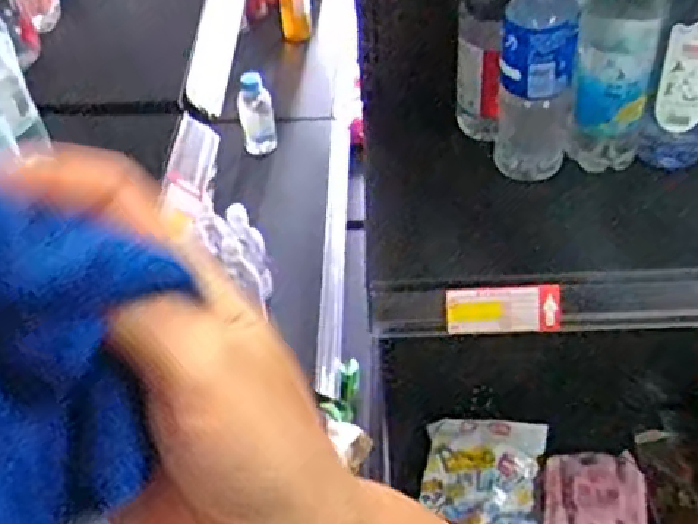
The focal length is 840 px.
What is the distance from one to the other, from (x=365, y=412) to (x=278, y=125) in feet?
1.912

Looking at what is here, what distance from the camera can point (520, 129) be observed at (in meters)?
0.757

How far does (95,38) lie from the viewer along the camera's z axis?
46.41 inches

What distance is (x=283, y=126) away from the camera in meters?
1.673

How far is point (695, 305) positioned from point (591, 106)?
0.620ft

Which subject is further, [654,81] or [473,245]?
[473,245]

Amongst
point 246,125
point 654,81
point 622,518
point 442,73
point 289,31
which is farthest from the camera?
point 289,31

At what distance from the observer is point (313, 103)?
6.476 feet

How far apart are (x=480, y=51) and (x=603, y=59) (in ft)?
0.373

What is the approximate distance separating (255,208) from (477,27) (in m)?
0.947

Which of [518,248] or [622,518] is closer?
[518,248]

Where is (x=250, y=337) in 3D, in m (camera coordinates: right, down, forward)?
(-0.030, 0.023, 0.260)

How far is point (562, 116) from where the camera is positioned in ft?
2.431

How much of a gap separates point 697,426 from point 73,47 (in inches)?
39.07

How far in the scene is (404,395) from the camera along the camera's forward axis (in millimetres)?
1288

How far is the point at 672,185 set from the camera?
30.21 inches

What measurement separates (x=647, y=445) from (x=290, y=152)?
861 millimetres

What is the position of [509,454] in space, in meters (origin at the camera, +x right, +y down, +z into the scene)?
(0.223, 0.266, 1.172)

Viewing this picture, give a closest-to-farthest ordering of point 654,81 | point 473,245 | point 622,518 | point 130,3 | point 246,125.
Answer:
1. point 654,81
2. point 473,245
3. point 622,518
4. point 130,3
5. point 246,125

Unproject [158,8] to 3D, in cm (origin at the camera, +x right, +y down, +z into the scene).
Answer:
(-28.3, -37.8, 124.6)

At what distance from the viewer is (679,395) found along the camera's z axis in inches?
45.07

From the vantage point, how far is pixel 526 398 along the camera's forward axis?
1.227 m
